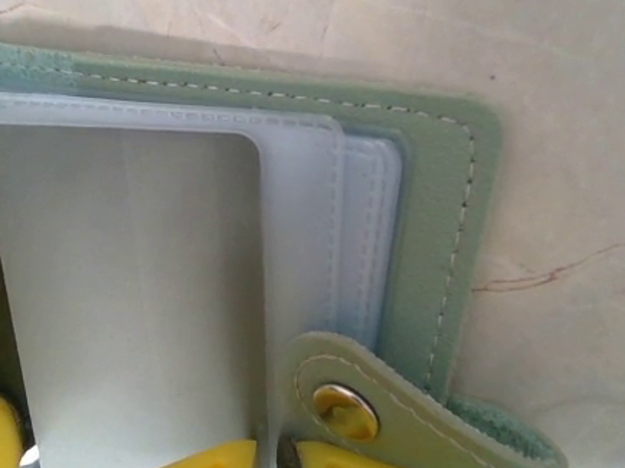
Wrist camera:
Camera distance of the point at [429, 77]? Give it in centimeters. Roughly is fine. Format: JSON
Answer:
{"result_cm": 7}
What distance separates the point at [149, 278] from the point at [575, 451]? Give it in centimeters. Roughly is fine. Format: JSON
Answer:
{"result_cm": 6}
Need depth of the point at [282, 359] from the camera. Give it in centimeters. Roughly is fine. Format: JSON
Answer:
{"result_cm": 8}
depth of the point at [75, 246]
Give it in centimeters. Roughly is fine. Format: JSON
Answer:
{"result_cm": 8}
